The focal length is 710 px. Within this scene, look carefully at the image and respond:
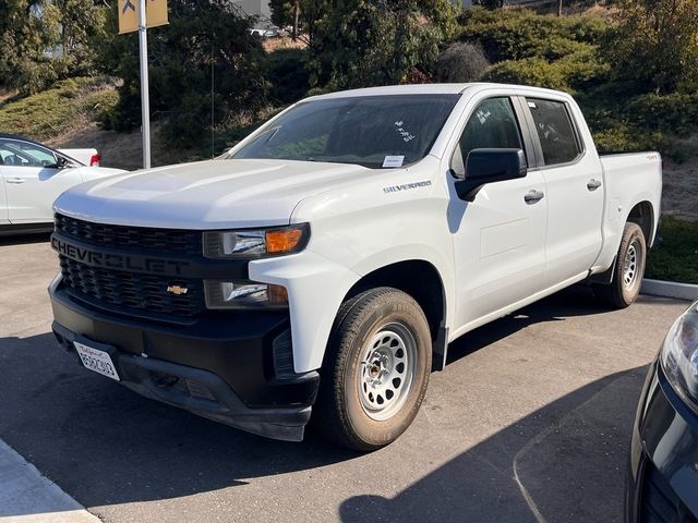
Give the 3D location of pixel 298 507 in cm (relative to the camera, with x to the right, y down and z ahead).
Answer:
(-23, 114, 328)

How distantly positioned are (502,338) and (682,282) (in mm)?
2589

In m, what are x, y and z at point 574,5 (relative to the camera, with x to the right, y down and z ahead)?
(8.18, -9.29, 25.70)

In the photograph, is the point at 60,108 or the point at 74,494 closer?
the point at 74,494

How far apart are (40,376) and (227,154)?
1981 mm

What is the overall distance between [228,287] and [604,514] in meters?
2.00

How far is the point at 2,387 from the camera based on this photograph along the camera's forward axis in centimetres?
460

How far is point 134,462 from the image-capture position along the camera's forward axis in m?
3.67

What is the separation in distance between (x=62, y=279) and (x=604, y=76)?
13445 mm

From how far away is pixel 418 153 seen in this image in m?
4.13

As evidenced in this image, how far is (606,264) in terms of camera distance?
591cm

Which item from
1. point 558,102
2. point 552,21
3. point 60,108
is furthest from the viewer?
point 60,108

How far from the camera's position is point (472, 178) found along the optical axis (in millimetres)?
4039

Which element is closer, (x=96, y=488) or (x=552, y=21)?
(x=96, y=488)

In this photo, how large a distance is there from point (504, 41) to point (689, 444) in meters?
17.6

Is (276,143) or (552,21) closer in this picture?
(276,143)

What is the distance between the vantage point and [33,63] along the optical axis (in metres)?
24.7

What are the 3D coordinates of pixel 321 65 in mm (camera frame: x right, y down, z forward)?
(-650, -4572, 16531)

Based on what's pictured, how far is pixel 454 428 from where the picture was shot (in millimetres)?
4059

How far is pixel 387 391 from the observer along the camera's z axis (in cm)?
385

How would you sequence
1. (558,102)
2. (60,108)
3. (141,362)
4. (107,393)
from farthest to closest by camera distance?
(60,108) → (558,102) → (107,393) → (141,362)

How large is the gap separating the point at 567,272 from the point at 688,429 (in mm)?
3299

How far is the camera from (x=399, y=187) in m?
3.71
